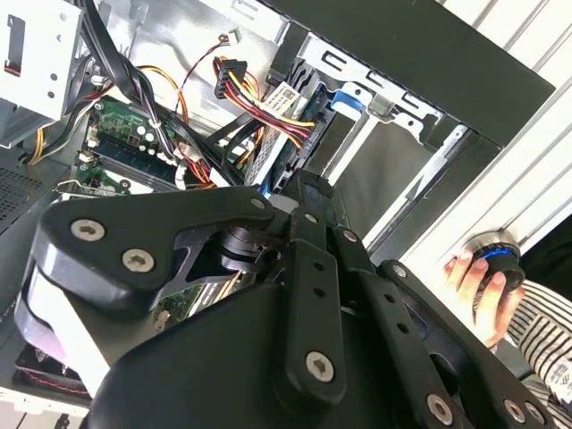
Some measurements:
distance camera to pixel x=140, y=162 (cm):
34.1
farther from viewpoint pixel x=249, y=116 vs the round blue-and-black button near x=496, y=255:
round blue-and-black button near x=496, y=255
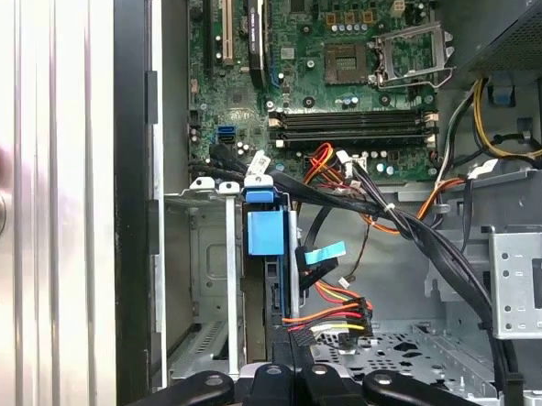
distance camera to the disk near x=264, y=232 (cm):
21.8
farther from viewpoint the light-blue tag near x=324, y=254 vs the cage near x=204, y=267:
cage
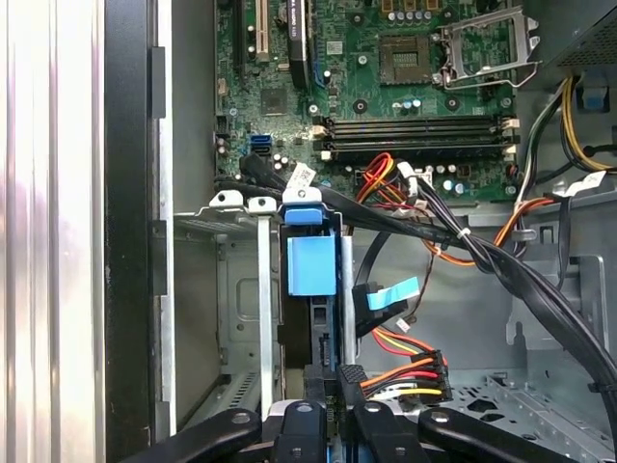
distance camera to pixel x=31, y=410 (cm):
33.3
farther from viewpoint pixel x=348, y=42 vs pixel x=614, y=313:
pixel x=348, y=42
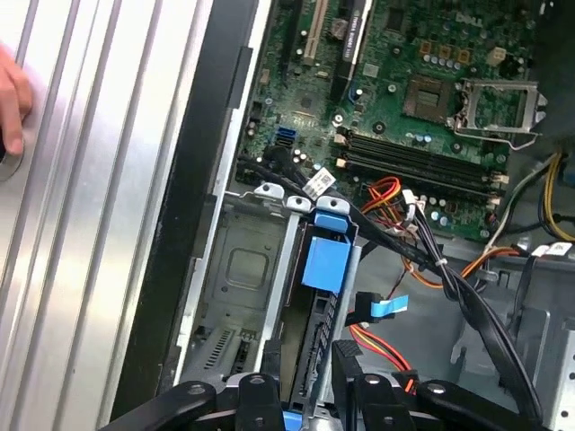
distance camera to the disk near x=314, y=310 (cm):
19.1
